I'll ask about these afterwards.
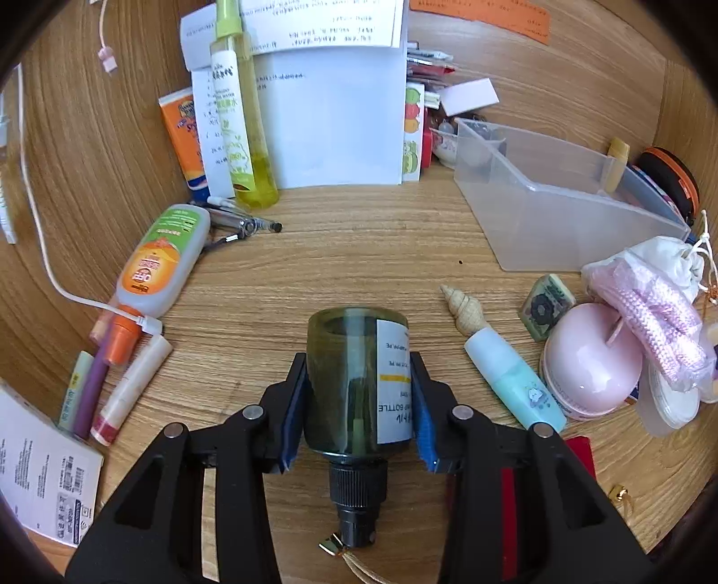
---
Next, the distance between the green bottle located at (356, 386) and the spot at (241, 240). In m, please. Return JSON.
{"answer_m": 0.181}
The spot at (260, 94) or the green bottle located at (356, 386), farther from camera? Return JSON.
{"answer": "spot at (260, 94)"}
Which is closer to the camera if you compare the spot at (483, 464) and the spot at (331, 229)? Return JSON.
{"answer": "spot at (483, 464)"}
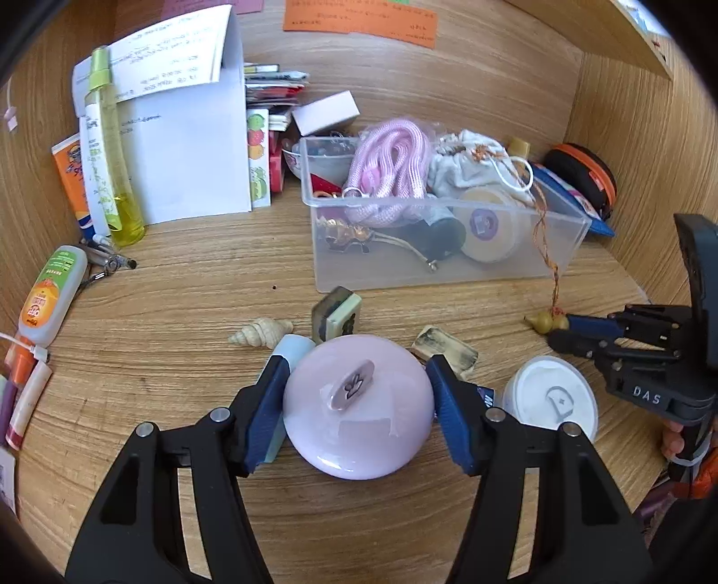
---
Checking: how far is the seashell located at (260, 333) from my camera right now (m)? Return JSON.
{"answer_m": 0.150}
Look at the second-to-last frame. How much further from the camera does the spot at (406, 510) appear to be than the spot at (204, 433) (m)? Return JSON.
{"answer_m": 0.022}
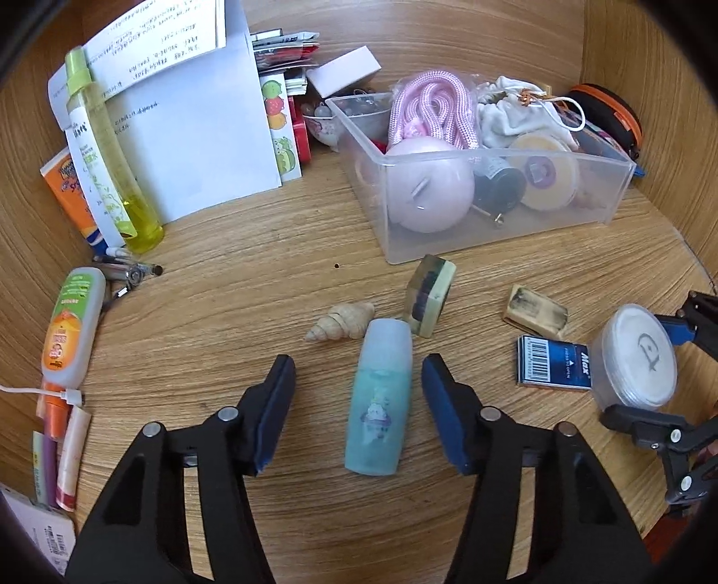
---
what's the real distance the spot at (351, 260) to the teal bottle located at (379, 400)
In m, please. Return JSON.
{"answer_m": 0.097}
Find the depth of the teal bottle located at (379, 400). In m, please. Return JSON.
{"answer_m": 0.106}
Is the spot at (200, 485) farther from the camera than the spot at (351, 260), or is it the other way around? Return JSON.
{"answer": "spot at (351, 260)"}
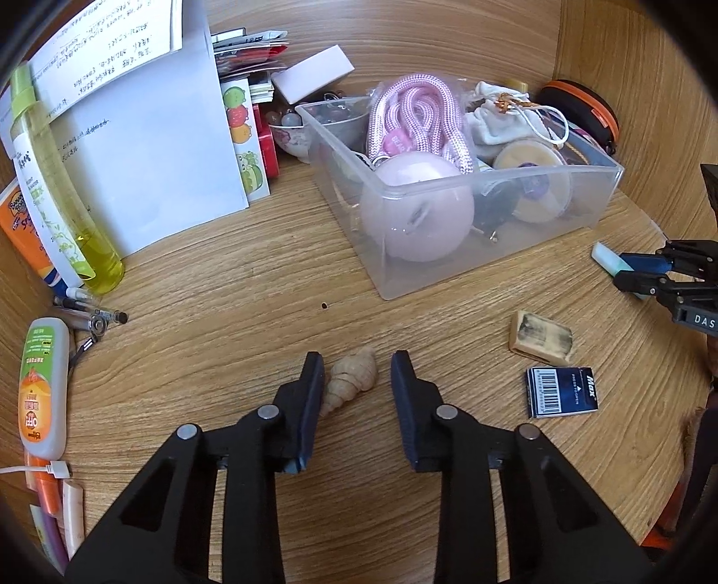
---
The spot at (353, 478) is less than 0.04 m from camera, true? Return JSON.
{"answer": false}
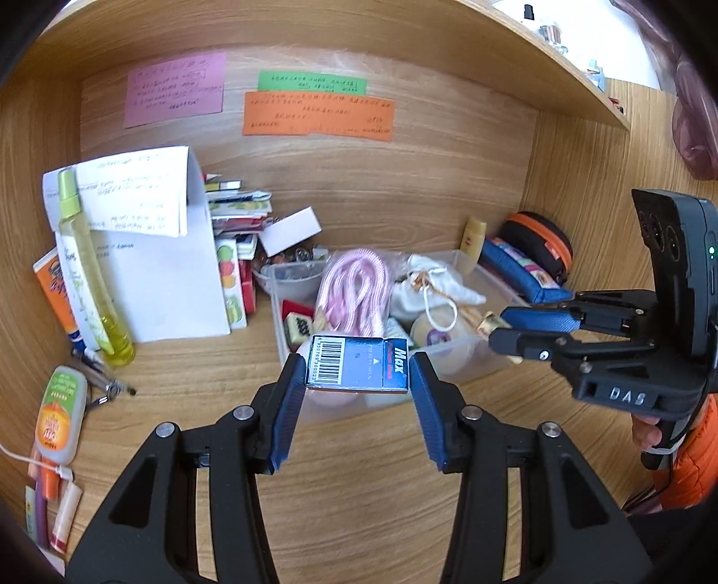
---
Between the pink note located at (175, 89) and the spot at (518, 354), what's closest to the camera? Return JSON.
{"answer": "spot at (518, 354)"}
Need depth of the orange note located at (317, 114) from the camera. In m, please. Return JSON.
{"answer_m": 0.313}
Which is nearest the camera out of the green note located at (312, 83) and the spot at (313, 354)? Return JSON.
{"answer": "spot at (313, 354)"}
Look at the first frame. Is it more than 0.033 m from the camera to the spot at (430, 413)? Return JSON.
{"answer": true}
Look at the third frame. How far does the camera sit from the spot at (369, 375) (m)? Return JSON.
{"answer_m": 0.113}
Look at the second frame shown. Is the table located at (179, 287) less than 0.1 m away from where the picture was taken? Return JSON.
{"answer": false}
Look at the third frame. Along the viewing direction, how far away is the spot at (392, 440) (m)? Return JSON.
{"answer_m": 0.097}
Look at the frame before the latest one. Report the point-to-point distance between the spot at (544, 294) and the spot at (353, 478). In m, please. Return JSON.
{"answer_m": 0.160}
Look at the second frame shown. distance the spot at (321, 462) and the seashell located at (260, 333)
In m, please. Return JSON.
{"answer_m": 0.087}
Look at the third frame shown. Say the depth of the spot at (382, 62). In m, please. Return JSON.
{"answer_m": 0.266}
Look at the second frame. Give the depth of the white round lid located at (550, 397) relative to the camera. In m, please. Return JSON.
{"answer_m": 0.114}
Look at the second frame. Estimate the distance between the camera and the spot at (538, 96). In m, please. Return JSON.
{"answer_m": 0.324}
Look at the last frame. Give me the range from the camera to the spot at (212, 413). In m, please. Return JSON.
{"answer_m": 0.207}
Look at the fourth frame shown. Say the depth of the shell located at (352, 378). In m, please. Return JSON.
{"answer_m": 0.115}
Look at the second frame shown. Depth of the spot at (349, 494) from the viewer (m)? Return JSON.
{"answer_m": 0.102}
